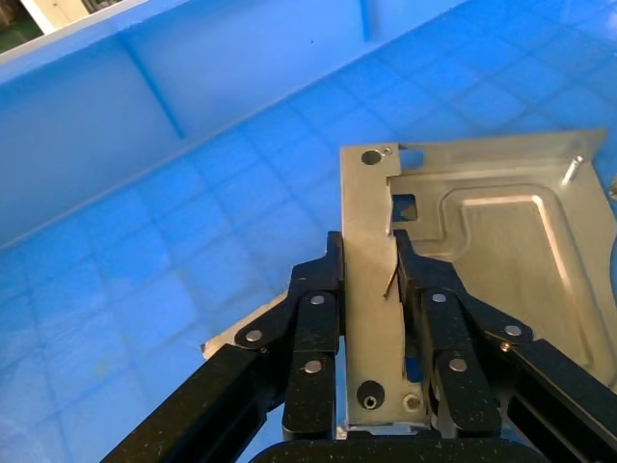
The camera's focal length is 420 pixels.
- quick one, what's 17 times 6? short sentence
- 17 times 6 is 102.
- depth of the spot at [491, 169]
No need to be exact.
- ~8 inches
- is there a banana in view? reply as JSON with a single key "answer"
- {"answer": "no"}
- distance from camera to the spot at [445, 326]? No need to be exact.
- ~4 inches
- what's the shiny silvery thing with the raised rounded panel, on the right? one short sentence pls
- It's a stamped sheet-metal part, like a bracket or cover.
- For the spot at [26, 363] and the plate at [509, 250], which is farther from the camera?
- the spot at [26, 363]
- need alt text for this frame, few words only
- Black gripper at a metal part in a blue bin
